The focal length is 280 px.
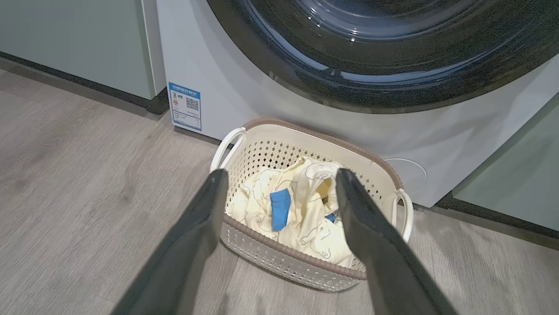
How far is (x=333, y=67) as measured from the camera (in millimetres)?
392

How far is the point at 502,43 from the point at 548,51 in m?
0.05

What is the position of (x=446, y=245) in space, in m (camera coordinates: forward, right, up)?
(0.590, 0.351, -0.186)

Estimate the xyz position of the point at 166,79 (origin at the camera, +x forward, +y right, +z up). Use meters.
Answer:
(0.590, -0.245, 0.168)

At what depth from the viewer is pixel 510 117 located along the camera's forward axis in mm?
401

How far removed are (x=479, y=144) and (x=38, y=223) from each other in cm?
77.4

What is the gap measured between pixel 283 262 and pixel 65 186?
1.491 feet

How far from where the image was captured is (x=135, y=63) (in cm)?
52.9

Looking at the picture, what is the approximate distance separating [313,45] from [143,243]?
1.427ft

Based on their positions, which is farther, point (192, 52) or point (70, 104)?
point (70, 104)

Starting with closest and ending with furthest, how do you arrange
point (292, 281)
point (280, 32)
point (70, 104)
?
point (280, 32), point (292, 281), point (70, 104)

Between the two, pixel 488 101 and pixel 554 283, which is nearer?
pixel 488 101

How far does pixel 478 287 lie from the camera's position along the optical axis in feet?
1.79

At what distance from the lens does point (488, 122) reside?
416 mm

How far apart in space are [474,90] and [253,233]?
13.42 inches

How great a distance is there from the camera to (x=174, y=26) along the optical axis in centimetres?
44.2

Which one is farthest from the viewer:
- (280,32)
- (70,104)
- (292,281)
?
(70,104)

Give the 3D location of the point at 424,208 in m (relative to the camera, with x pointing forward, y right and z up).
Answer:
(0.640, 0.332, -0.118)

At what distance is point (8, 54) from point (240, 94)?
64.8 cm

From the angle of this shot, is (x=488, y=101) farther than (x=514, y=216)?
No

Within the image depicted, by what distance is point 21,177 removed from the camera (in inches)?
21.29

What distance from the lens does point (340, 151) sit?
20.48 inches

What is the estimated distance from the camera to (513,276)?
1.876ft
